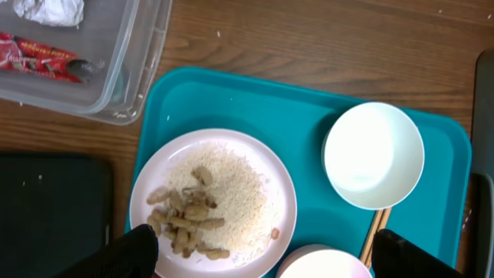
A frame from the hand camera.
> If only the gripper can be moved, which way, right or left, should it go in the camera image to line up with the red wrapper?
left
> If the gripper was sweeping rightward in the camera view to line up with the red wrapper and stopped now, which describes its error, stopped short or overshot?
overshot
